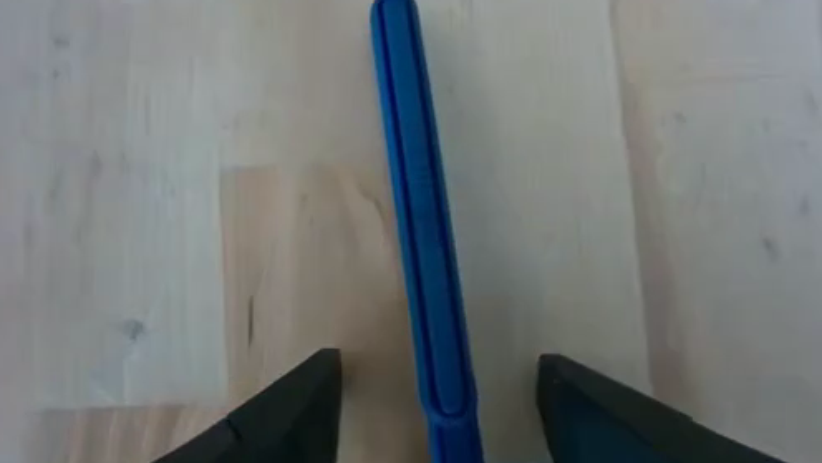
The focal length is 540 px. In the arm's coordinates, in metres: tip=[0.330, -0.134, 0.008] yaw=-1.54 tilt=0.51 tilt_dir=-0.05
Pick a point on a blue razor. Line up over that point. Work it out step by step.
Blue razor: at (421, 226)
Spot straight below the gripper: (442, 374)
Error right in the image ≈ -0.004 m
Error up in the image ≈ 0.028 m
Image right, in the arm's axes = (cos(yaw), sin(yaw)) = (cos(-1.54), sin(-1.54)) = (0.031, -1.000)
Image up, in the arm's axes = (-sin(yaw), cos(yaw)) = (1.000, 0.031)
Move = error right × image right + error up × image up = -0.004 × (0.031, -1.000) + 0.028 × (1.000, 0.031) = (0.028, 0.005) m
Target = tip + move = (0.330, -0.134) + (0.028, 0.005) = (0.358, -0.129) m
Length of the move = √(0.028² + 0.005²) = 0.028 m
Lined up before moving (within 0.02 m)? 0.028 ≥ 0.02, so no
